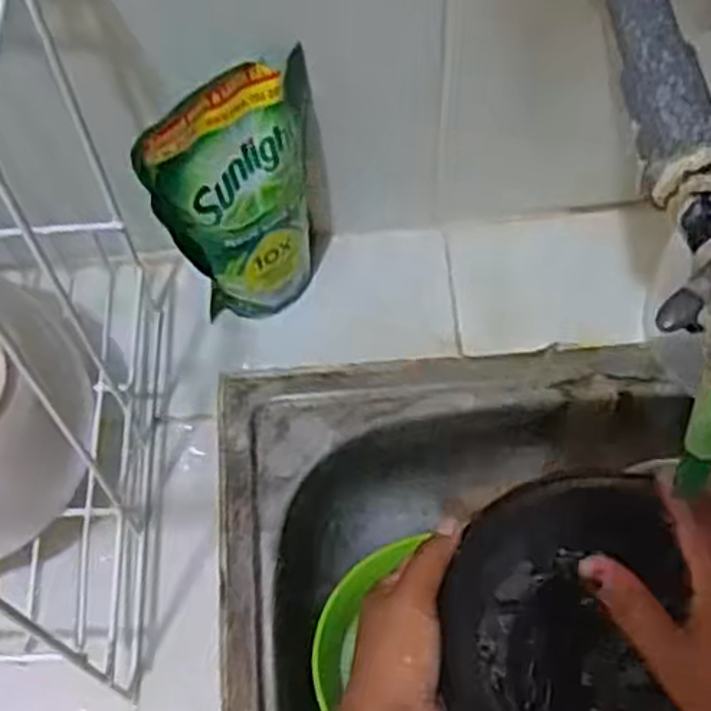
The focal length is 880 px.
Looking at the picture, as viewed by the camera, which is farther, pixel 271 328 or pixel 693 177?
pixel 271 328

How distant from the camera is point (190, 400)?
21.55 inches

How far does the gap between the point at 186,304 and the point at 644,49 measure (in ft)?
1.026

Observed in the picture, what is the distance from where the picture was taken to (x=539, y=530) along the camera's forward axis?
571 millimetres

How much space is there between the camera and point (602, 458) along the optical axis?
59.8cm

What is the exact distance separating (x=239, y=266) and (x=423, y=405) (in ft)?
0.459

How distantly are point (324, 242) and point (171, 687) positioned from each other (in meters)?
0.296

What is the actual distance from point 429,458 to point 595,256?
0.569ft

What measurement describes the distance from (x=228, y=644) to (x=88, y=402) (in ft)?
0.498

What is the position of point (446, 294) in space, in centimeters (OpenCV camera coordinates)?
(5.9, -3.9, 57.9)

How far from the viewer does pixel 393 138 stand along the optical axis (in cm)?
59.2

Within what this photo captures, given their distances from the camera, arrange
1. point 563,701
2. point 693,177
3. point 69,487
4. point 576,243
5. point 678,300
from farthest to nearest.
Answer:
point 576,243 → point 69,487 → point 563,701 → point 693,177 → point 678,300

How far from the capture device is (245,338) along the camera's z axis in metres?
0.565

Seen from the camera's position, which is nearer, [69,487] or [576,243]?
[69,487]

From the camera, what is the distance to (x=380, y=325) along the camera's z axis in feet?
1.861

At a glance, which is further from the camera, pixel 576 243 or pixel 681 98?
pixel 576 243

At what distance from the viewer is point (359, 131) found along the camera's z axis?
58.3 cm

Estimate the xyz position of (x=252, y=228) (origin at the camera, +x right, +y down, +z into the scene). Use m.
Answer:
(-0.057, -0.069, 0.499)

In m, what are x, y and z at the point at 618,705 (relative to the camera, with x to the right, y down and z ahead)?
(0.122, 0.163, 0.396)

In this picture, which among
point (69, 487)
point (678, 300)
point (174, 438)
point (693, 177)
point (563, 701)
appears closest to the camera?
point (678, 300)

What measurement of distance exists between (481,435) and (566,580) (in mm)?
211

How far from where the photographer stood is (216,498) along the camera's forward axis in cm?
51.9

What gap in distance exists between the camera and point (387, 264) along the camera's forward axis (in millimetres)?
590
